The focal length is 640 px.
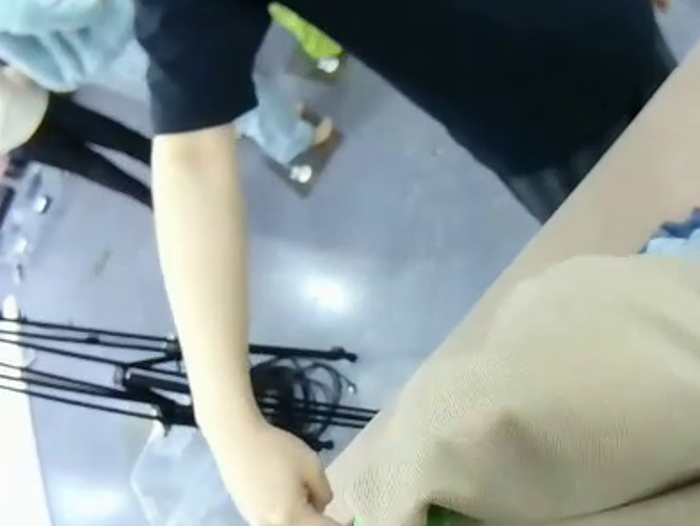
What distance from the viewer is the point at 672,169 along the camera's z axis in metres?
0.626

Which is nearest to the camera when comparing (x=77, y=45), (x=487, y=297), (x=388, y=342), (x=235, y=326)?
(x=235, y=326)

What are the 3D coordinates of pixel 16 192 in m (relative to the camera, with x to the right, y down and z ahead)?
(-2.669, -0.611, 4.705)

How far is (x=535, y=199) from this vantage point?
0.915 metres

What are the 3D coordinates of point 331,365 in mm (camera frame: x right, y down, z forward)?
(-60, 322, 2024)

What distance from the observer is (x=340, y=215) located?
7.173 ft

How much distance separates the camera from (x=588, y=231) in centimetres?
67.8

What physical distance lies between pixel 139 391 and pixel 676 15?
1.628m

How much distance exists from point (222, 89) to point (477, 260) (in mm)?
1291

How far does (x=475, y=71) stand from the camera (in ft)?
2.270

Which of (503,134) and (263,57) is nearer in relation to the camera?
(503,134)

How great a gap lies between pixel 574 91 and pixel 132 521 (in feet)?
8.433

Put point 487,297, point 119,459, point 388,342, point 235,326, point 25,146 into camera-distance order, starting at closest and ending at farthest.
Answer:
1. point 235,326
2. point 487,297
3. point 388,342
4. point 25,146
5. point 119,459

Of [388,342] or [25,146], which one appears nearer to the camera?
[388,342]

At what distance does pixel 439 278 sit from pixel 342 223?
0.472m

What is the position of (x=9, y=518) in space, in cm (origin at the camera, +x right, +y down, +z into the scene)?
(-102.9, 73.5, 163.6)

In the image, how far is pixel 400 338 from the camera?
187.9 centimetres

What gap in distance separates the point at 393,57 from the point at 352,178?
4.967 feet

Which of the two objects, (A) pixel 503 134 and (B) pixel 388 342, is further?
(B) pixel 388 342

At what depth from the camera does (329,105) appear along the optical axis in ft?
7.821

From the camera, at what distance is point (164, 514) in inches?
89.12

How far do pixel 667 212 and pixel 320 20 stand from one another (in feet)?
1.355

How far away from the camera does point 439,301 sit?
5.984 feet
